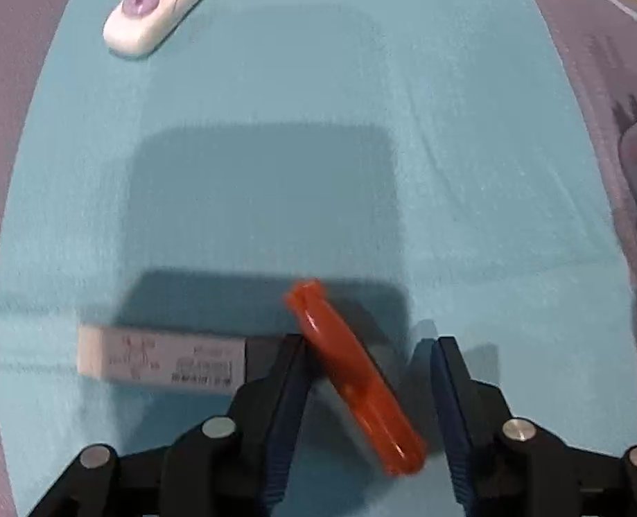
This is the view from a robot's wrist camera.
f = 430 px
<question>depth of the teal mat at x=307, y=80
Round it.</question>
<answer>15cm</answer>
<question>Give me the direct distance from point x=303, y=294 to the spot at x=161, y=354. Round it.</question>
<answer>5cm</answer>
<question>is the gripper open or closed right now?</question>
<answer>the gripper is open, with a gap between its two jaws.</answer>
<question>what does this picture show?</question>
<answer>a black gripper reaches over a light blue cloth with a shiny orange wrapped stick and a small white box with printing on it, while part of a white object with a purple button shows at the top.</answer>
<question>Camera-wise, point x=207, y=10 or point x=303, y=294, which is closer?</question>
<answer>Point x=303, y=294</answer>
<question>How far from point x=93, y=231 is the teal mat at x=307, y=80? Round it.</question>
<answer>10cm</answer>
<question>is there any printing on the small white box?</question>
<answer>yes, there's dark printing on its side.</answer>
